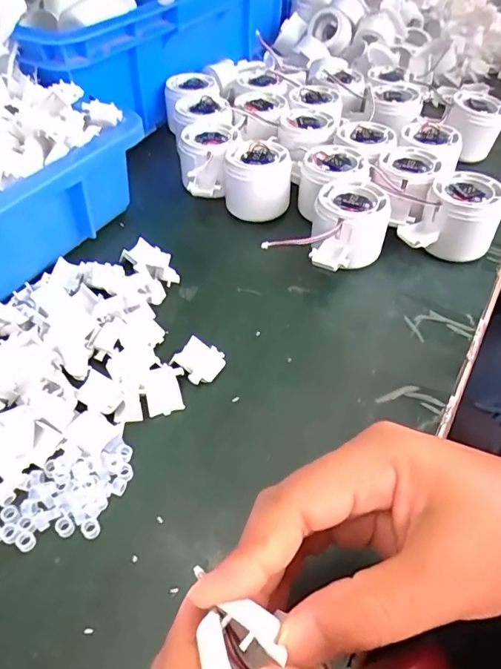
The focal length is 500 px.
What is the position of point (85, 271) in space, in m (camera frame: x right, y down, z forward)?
(-0.126, -0.048, 0.385)

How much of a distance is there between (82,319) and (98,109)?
0.17 m

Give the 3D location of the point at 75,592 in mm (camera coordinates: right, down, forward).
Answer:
(-84, 124, 241)

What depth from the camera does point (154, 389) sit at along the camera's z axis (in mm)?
317

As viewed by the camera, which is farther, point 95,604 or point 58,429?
point 58,429

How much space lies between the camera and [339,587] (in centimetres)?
16.4

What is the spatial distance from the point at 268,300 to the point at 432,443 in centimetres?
20.9

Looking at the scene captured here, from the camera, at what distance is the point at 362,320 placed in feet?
1.23

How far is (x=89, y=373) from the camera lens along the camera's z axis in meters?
0.32

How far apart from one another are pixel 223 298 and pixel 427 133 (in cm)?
26.2

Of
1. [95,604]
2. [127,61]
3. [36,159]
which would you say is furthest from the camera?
[127,61]

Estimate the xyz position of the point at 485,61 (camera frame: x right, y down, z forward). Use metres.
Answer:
(0.332, -0.385, 0.710)

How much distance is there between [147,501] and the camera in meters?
0.27

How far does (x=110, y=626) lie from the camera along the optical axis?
232 mm

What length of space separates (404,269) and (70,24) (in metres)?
0.37

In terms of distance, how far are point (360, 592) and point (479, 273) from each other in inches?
12.61

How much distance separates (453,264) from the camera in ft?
1.36

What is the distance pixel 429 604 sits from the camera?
0.515 ft

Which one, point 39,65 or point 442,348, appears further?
point 39,65

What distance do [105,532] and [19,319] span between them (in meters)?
0.16

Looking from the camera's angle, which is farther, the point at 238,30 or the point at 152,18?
the point at 238,30

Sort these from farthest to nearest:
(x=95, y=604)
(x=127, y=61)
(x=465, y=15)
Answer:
(x=465, y=15)
(x=127, y=61)
(x=95, y=604)

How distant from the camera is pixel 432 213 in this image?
0.40 meters
